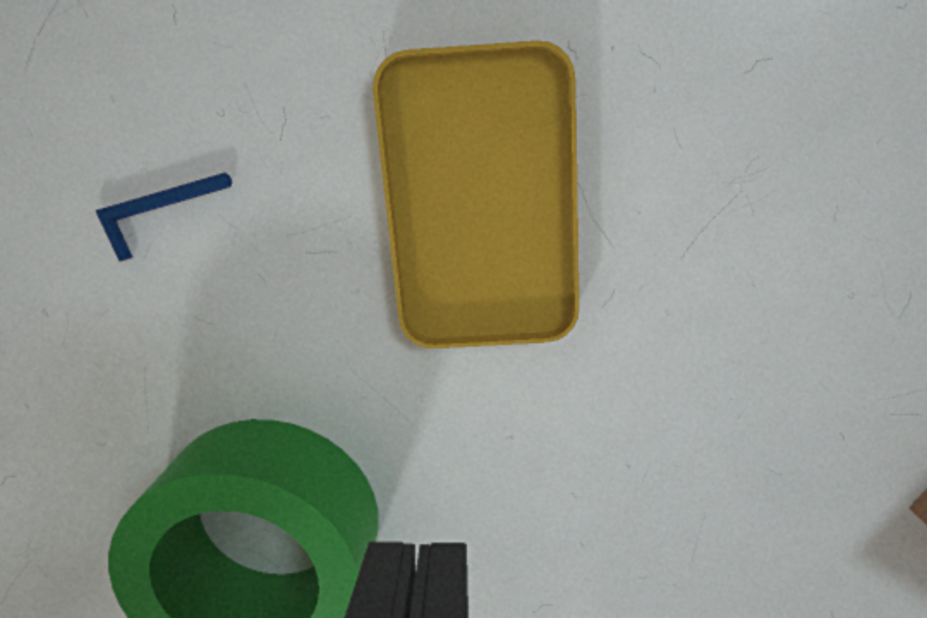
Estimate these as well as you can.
<question>what's the forward distance to the tray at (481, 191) from the fingertips along the gripper's pointing direction
Measure in centimetres. Number only.</question>
<answer>17.3</answer>
<question>is it lined up with the tray within 3 centimetres or not
Return a boolean.</question>
<answer>false</answer>
<question>What is the forward (approach-axis) distance from the jaw tips to the hex key? Measure in centimetres. Number only.</question>
<answer>17.3</answer>
<question>Distance from the jaw tips to the roll of tape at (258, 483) along the approach axis? Measure in centimetres. Number only.</question>
<answer>13.1</answer>
<question>distance camera the surface at (340, 83)
Measure in centimetres. Number only.</question>
<answer>24.9</answer>
<question>Side offset from my fingertips to the surface at (327, 287)? Measure in centimetres. Number only. Use signs: + is right.</question>
<answer>-6.0</answer>
<question>how much do we shift the wrist sideways to center the fingers on the hex key
Measure in centimetres. Number only. Count right as positive.</question>
<answer>-13.0</answer>
